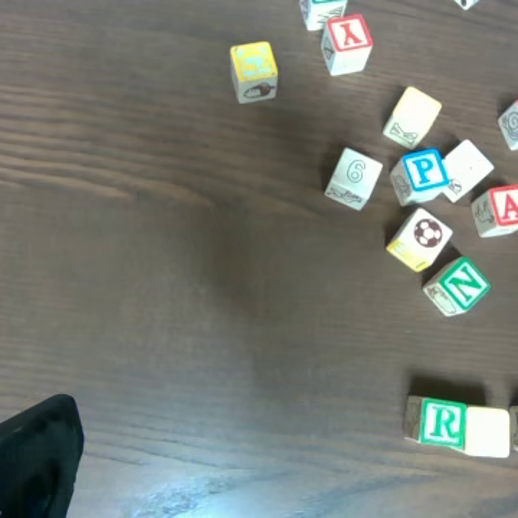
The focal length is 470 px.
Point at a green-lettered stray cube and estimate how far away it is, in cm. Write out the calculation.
Location: (436, 417)
Endpoints: (404, 418), (465, 427)
Size in pixels = √((465 - 404)² + (427 - 418)²) = 62 px
Actual size ≈ 4.0 cm
Depth = focal length × actual size / size in pixels = 470 × 4.0 / 62 = 30.3 cm
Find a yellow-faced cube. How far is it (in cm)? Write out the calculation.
Location: (253, 69)
Endpoints: (231, 76), (277, 68)
Size in pixels = √((277 - 231)² + (76 - 68)²) = 47 px
Actual size ≈ 3.4 cm
Depth = focal length × actual size / size in pixels = 470 × 3.4 / 47 = 34.0 cm
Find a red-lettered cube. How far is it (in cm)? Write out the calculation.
Location: (504, 210)
Endpoints: (495, 187), (509, 233)
Size in pixels = √((509 - 495)² + (233 - 187)²) = 48 px
Actual size ≈ 3.5 cm
Depth = focal length × actual size / size in pixels = 470 × 3.5 / 48 = 34.3 cm
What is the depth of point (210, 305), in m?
0.328
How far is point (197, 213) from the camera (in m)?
0.342
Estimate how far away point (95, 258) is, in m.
0.325
